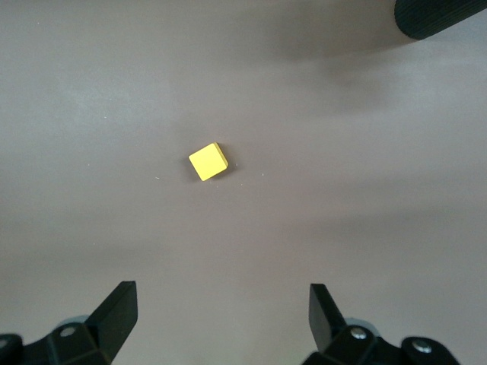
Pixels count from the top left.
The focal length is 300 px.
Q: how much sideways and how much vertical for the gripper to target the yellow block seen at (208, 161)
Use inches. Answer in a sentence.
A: You point straight at the yellow block seen at (208, 161) after moving 1.9 inches left and 2.3 inches up.
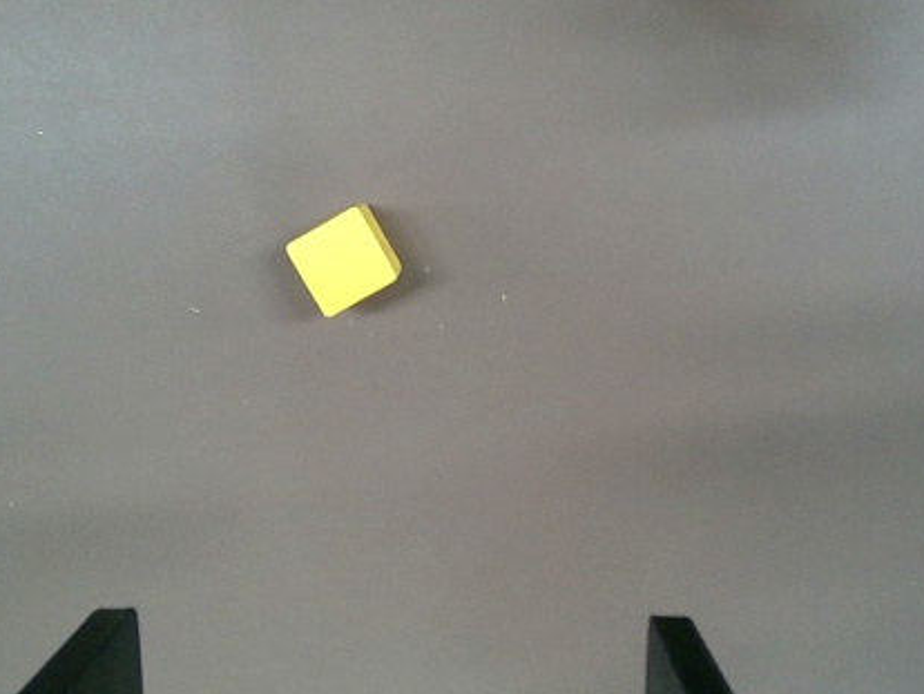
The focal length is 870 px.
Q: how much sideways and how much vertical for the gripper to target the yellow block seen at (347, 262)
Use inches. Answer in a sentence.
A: You point straight at the yellow block seen at (347, 262) after moving 2.0 inches left and 2.2 inches up.
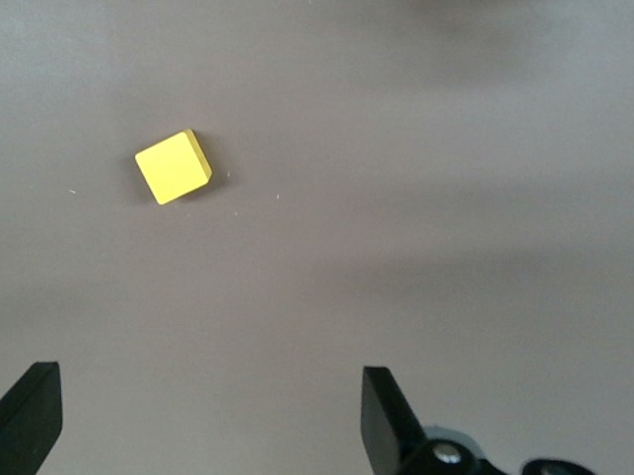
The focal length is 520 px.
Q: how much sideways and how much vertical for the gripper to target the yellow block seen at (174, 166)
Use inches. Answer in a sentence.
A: You point straight at the yellow block seen at (174, 166) after moving 2.0 inches left and 1.9 inches up.
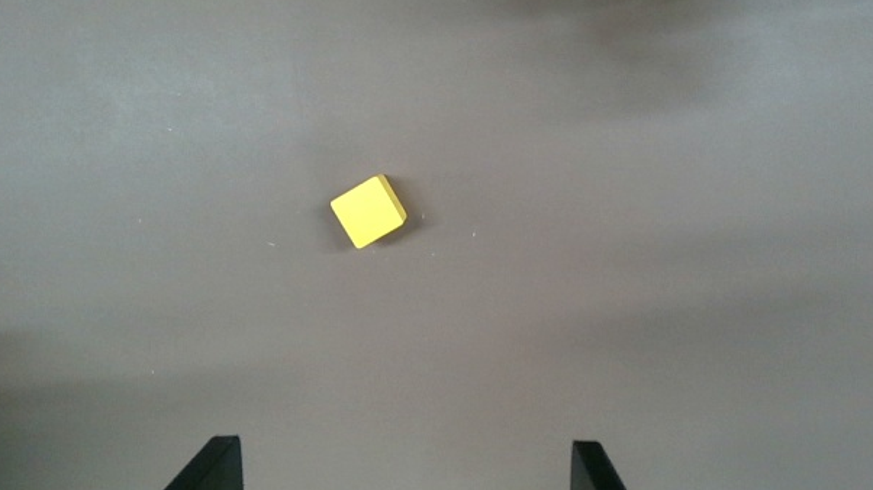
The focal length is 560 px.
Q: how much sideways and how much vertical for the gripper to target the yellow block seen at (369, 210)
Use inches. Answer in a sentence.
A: You point straight at the yellow block seen at (369, 210) after moving 2.2 inches left and 2.2 inches up.
